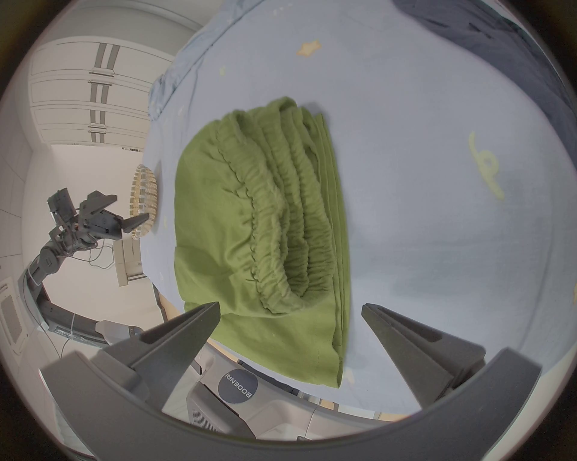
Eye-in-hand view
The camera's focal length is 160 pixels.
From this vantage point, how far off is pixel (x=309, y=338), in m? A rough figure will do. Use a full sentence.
In this image, the depth of pixel (x=309, y=338) is roughly 0.13 m.
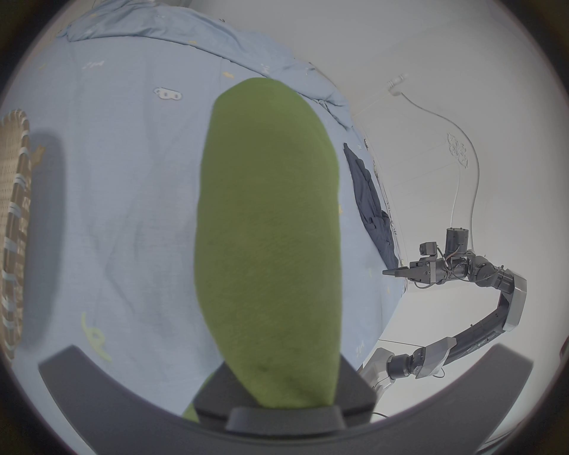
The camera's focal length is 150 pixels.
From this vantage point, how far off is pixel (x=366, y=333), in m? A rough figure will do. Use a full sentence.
In this image, the depth of pixel (x=366, y=333) is roughly 0.36 m.
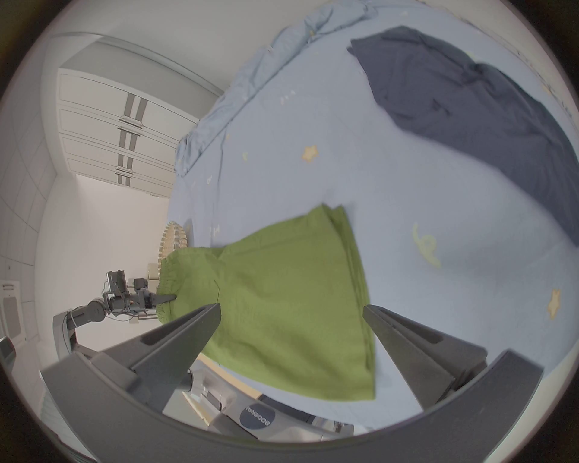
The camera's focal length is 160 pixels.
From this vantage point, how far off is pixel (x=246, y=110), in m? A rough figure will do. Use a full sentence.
In this image, the depth of pixel (x=246, y=110) is roughly 0.49 m.
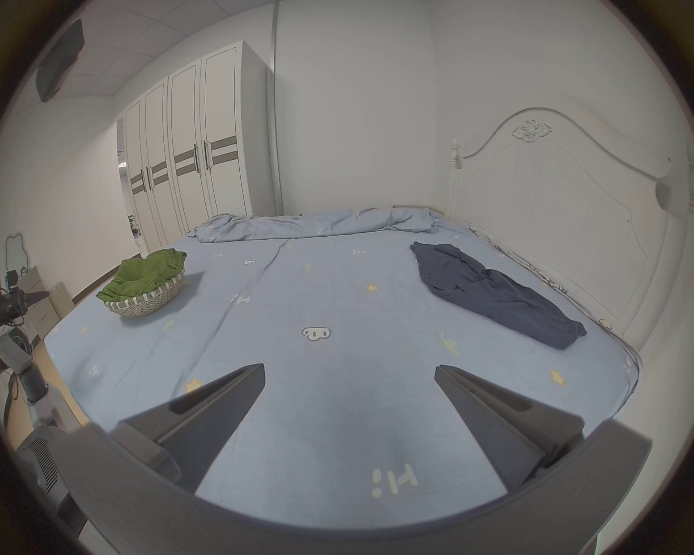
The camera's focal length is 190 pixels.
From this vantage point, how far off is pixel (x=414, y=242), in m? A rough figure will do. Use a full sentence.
In this image, the depth of pixel (x=414, y=242) is roughly 0.75 m.
